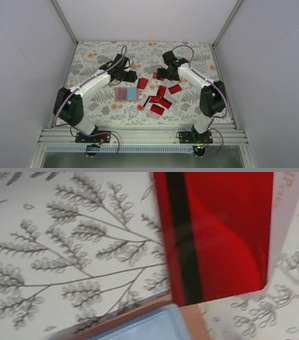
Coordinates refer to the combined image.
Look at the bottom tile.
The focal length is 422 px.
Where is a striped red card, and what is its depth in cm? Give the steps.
Position in the image: (215, 218)
Edge pixels: (160, 220), (272, 202)
Size in pixels = √((272 - 160)² + (220 - 202)²) = 113 px
Real size ≈ 6.6 cm
Distance from the camera = focal length · real size / size in pixels = 422 · 6.6 / 113 = 24.6 cm
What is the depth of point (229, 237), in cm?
23.2
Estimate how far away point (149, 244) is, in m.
0.223
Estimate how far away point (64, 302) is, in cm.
20.9
